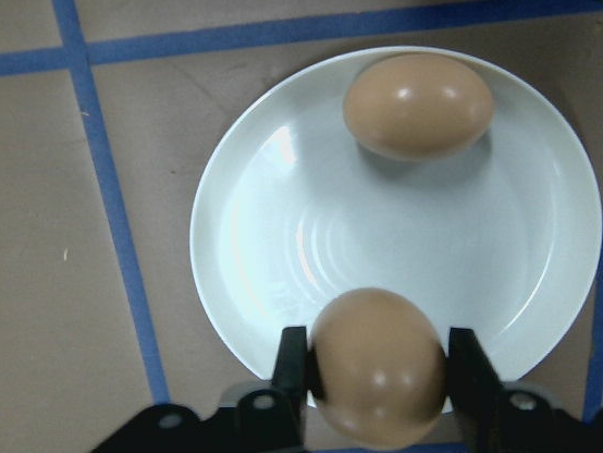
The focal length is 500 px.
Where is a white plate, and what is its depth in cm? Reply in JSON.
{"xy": [304, 258], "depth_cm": 24.4}
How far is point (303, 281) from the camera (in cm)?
24.8
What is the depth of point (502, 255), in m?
0.24
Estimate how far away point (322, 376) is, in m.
0.14
